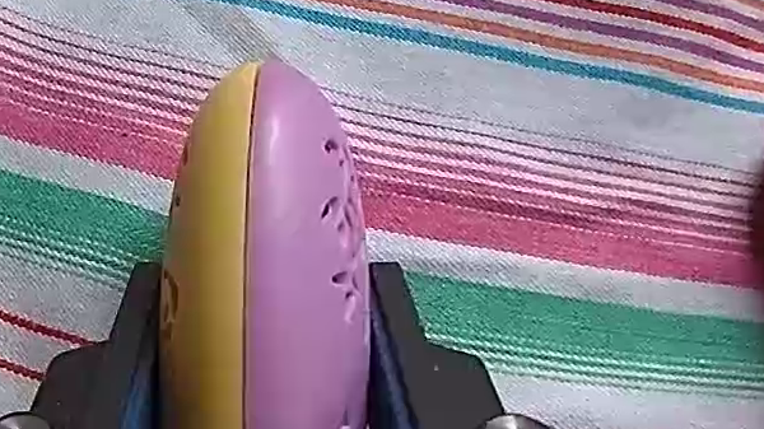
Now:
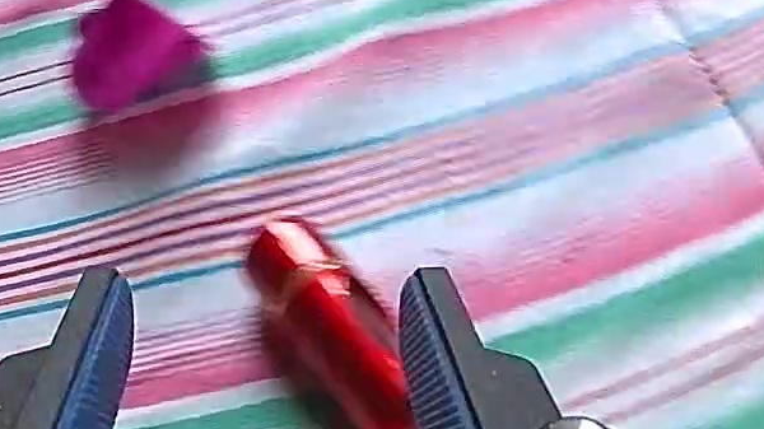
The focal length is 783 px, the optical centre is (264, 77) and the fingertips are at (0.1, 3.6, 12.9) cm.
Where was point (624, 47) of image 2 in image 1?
out of view
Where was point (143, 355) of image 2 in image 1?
[596, 184]
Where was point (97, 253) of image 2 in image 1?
out of view
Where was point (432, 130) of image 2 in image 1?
out of view
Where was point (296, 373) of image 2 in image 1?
out of view
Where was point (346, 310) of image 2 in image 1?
out of view
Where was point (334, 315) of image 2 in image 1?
out of view
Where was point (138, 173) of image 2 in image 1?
out of view
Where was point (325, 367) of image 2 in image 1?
out of view
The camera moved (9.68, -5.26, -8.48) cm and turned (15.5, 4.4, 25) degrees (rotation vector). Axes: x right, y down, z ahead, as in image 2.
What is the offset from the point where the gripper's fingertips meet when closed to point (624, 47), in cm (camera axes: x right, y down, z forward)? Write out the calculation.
In image 1: out of view, so can't triangulate
Estimated depth ≈ 25.3 cm
Right of the camera ≈ 12.6 cm
Down from the camera ≈ -1.0 cm
Offset = (right, down, depth) − fingertips = (12.6, -1.0, 25.3) − (0.1, 3.6, 12.9) = (12.5, -4.6, 12.4) cm
Between the fingers? no
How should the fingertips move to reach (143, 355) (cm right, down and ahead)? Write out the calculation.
In image 1: (596, 184)
Lens distortion: large, but it mostly cancels out here
Without the rotation = (596, 184) rotated by (-15.5, -4.4, -25) degrees = (603, 253)
Disparity in x = 603 − 143 = 460 px
Pixels from centre = 603 − 264 = 339 px
Depth = (focal length × move right − pixels from centre × move ahead) / disparity = (783 × 9.68 − 339 × (-8.48)) / 460 = (7579.44 − (-2874.72)) / 460 = 10454.16 / 460 = 22.7 cm
Right of the camera ≈ -3.7 cm
Down from the camera ≈ 8.5 cm
Offset = (right, down, depth) − fingertips = (-3.7, 8.5, 22.7) − (0.1, 3.6, 12.9) = (-3.8, 4.9, 9.8) cm
Between the fingers? no
